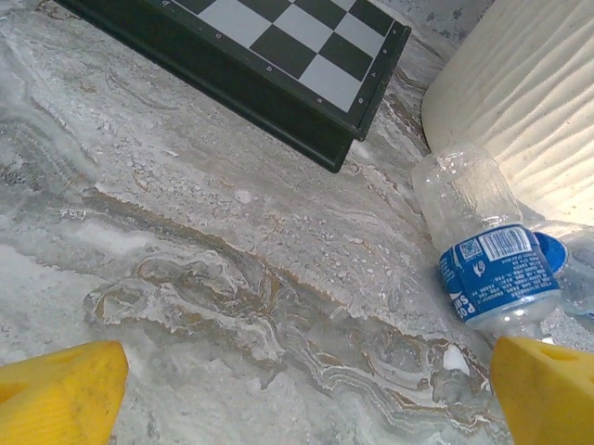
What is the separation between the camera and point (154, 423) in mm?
165

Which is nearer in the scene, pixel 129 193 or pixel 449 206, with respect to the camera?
pixel 129 193

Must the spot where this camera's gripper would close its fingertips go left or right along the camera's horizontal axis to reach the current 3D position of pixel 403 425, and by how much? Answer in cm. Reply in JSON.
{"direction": "right", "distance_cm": 5.8}

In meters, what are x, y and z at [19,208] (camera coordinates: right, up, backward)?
(-0.144, 0.008, -0.184)

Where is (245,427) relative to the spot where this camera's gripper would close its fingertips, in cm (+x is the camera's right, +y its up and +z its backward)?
(-2.9, -6.6, -8.5)

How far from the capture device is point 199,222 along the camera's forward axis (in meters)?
0.218

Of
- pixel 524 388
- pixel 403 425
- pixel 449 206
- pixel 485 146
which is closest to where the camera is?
pixel 524 388

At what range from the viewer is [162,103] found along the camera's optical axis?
0.248 metres

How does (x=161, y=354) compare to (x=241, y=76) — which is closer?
(x=161, y=354)

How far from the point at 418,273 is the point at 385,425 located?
0.106 m

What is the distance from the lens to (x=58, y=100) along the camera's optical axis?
0.219 metres

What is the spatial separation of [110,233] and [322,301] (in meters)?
0.128

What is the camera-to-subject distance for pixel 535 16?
245mm

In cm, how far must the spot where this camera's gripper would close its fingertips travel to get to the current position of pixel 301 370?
11.8

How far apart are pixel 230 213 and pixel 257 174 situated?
38mm

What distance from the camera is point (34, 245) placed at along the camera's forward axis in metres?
0.179

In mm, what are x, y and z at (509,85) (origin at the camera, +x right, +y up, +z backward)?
(152, 101, -264)

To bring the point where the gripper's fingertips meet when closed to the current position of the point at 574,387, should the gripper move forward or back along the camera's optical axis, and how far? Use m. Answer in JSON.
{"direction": "back", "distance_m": 0.028}

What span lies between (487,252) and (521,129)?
104 millimetres

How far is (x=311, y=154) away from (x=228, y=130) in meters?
0.063

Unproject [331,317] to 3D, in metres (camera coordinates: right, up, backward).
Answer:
(0.019, -0.058, -0.223)

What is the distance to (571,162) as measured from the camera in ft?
0.835

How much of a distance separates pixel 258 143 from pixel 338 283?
115 millimetres

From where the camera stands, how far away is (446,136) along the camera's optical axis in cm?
32.2

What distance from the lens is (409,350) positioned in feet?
0.765

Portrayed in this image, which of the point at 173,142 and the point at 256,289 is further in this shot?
the point at 173,142

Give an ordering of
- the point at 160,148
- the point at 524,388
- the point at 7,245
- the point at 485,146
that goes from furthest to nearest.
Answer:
the point at 485,146 > the point at 160,148 > the point at 7,245 > the point at 524,388
